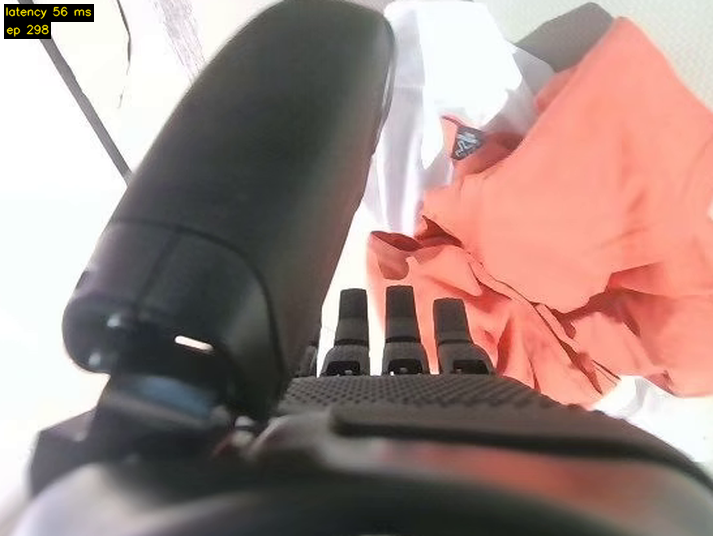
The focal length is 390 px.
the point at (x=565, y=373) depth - 30 cm
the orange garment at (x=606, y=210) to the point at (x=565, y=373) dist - 12 cm
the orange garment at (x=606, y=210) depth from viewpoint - 24 cm
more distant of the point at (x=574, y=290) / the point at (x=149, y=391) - the point at (x=574, y=290)
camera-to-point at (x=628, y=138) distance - 22 cm
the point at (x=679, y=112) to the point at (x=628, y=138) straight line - 3 cm
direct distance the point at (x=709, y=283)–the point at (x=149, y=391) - 31 cm
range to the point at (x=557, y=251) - 26 cm
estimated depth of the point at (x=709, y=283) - 25 cm
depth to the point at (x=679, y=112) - 22 cm
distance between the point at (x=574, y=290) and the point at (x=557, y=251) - 4 cm
